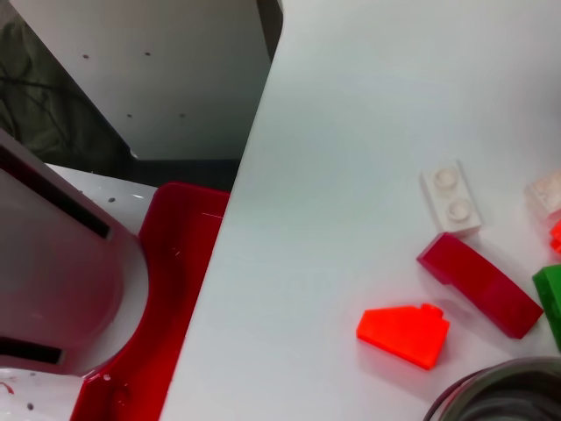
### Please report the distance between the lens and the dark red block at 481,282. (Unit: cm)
~20.8 cm

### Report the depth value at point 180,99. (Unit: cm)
~87.3 cm

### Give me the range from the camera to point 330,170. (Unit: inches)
~9.7 in

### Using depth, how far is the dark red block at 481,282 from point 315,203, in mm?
~78 mm

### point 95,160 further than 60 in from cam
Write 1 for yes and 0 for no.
0

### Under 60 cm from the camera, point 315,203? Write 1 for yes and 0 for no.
1

